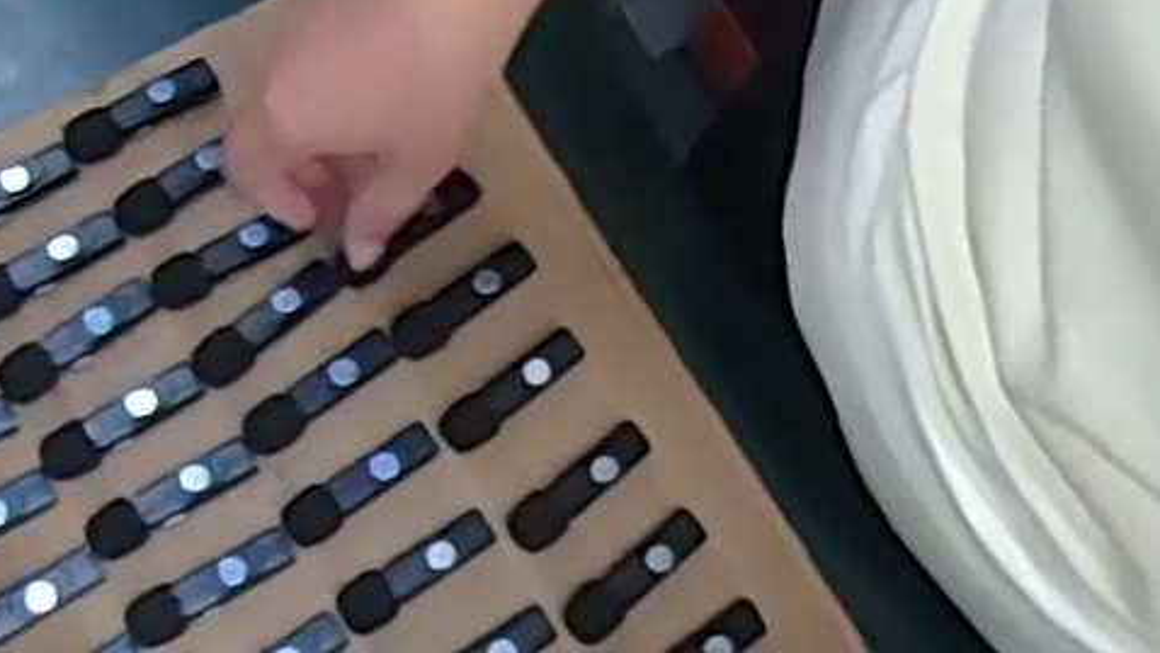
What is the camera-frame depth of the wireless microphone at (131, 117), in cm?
60.5
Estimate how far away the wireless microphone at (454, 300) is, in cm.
59.7
